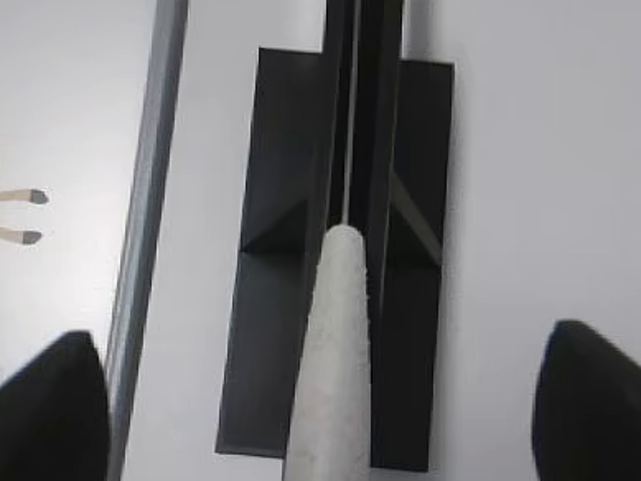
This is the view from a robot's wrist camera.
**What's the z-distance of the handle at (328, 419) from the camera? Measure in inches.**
6.6 inches

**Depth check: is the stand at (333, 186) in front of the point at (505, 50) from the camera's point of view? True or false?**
True

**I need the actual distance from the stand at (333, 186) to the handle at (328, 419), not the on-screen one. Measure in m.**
0.054 metres

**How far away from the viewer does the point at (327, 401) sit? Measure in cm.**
16.9 centimetres

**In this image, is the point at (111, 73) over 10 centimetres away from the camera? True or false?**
True

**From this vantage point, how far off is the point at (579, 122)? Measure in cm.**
31.6 centimetres

